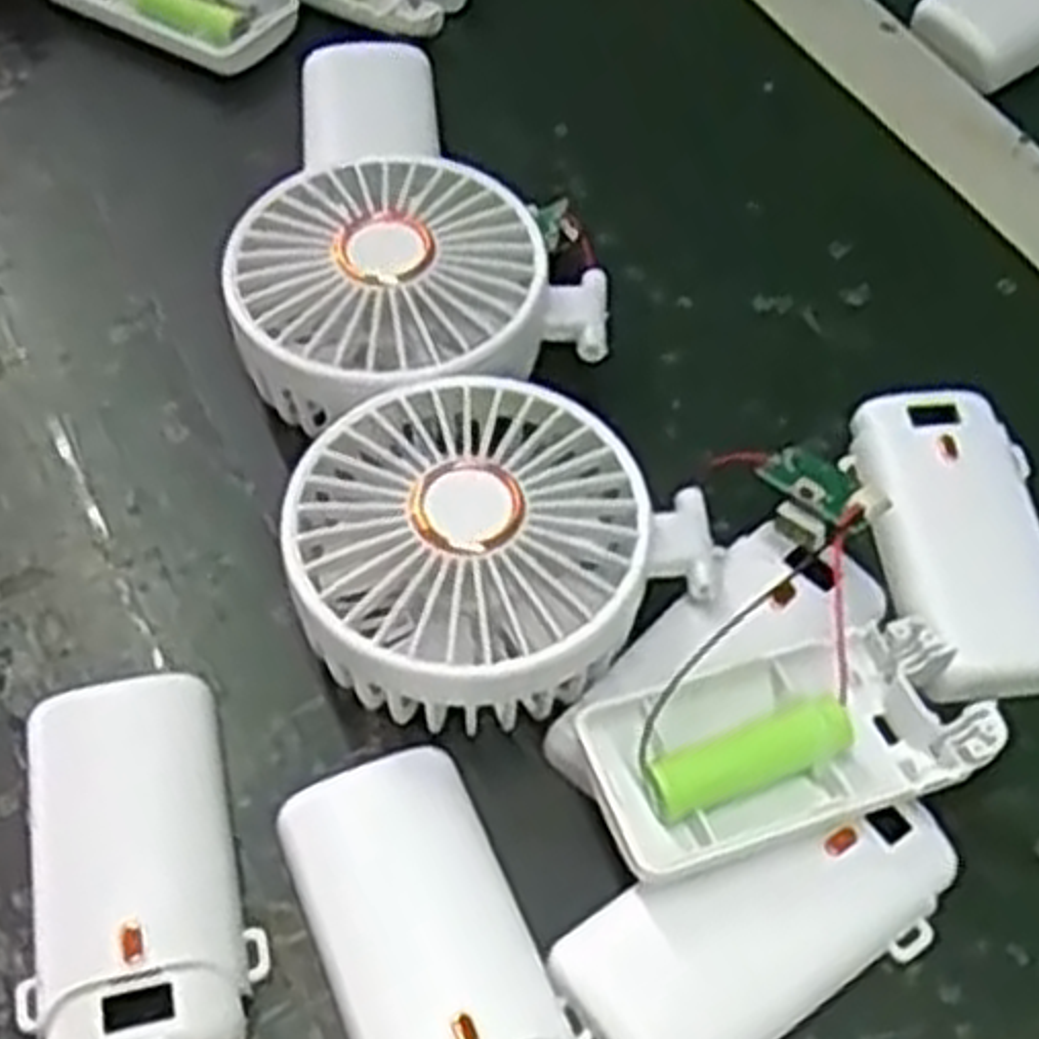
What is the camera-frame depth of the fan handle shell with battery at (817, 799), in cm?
34.3
